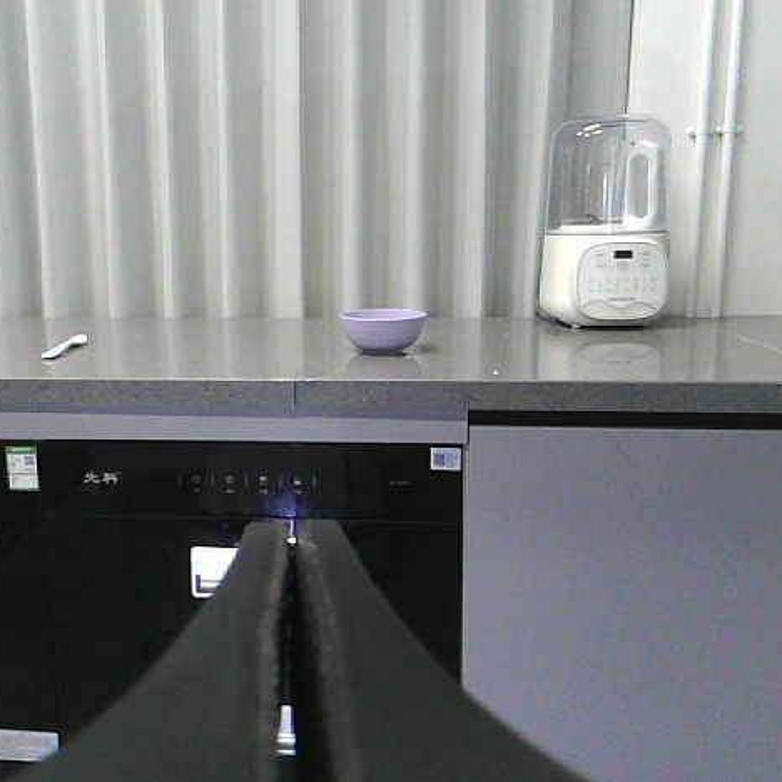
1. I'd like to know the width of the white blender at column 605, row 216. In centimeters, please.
22
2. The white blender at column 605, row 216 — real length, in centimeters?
35
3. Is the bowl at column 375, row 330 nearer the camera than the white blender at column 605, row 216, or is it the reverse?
bowl
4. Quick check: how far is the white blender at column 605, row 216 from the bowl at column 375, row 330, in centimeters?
55
